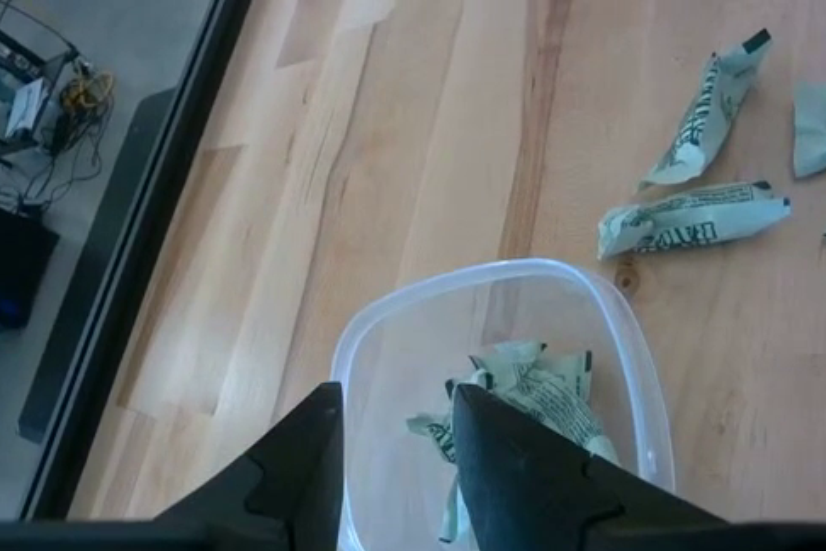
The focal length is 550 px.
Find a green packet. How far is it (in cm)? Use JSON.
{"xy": [709, 215], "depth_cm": 16.7}
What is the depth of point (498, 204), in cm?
22.4
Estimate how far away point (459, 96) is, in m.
0.255
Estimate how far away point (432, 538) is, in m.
0.194
